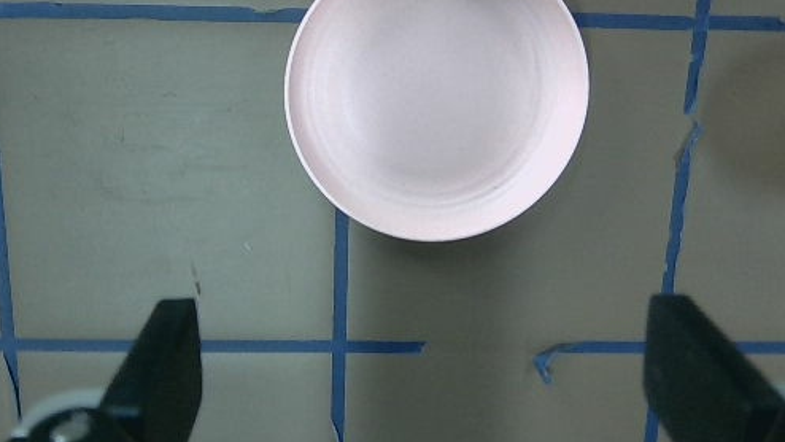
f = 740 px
depth of the bowl @ column 437, row 75: 502 mm
fingertip line-up move for the bowl @ column 437, row 75: 28 mm right and 8 mm up
